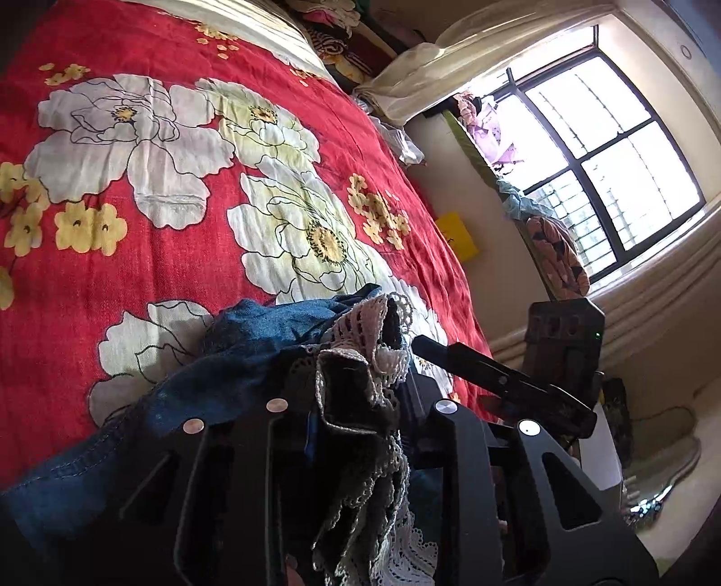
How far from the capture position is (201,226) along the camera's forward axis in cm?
13.9

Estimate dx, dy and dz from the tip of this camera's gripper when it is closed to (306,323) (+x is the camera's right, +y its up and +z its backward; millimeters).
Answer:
(-27, 16, -10)

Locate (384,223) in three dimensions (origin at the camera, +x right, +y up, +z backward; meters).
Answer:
(0.030, 0.078, -0.332)

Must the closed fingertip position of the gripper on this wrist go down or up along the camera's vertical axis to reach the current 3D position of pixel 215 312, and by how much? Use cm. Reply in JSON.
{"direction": "up", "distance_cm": 2.2}

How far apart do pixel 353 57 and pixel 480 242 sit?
130.9cm

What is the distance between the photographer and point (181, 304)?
4.54 inches

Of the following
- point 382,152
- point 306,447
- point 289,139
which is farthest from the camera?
point 382,152

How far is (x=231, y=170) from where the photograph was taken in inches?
6.79

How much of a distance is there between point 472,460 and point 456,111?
203.5 cm

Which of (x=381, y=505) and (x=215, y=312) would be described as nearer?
(x=381, y=505)

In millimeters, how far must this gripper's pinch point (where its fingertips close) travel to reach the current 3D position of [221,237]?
106

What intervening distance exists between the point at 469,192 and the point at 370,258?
1.50 metres

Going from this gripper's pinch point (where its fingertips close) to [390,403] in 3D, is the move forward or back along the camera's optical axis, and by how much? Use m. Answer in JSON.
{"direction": "back", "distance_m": 0.040}

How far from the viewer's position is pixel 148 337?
95 millimetres

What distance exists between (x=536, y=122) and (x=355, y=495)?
104.49 inches

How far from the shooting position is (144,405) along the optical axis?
3.01 inches

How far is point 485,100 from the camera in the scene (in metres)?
1.63

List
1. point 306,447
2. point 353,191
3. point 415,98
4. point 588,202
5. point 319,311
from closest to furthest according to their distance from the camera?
point 306,447, point 319,311, point 353,191, point 415,98, point 588,202

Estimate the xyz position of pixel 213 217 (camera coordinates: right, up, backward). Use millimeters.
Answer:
(-88, 42, -148)

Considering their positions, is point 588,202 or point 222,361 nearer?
point 222,361

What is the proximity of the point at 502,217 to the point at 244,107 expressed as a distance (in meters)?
1.54

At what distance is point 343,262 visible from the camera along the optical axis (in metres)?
0.23

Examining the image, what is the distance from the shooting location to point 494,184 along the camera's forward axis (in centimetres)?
141.7

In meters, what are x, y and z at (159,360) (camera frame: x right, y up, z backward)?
(-0.088, -0.032, -0.096)

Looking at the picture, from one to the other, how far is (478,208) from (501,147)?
2.330ft

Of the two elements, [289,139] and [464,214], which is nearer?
[289,139]

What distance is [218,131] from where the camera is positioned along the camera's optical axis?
0.578 feet
